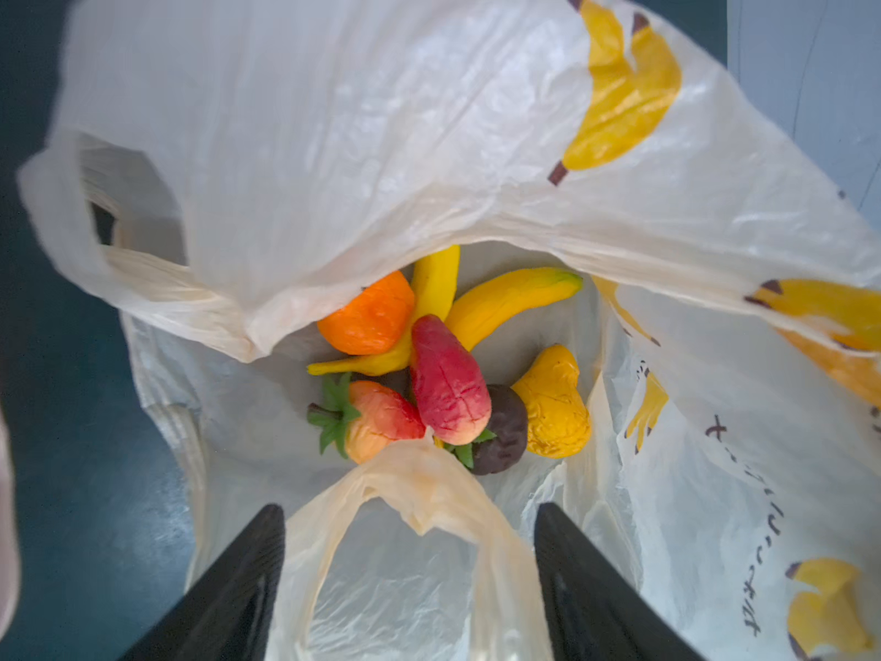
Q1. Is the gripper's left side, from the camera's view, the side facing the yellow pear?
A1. no

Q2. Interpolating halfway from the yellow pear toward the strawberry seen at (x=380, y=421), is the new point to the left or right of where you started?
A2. left

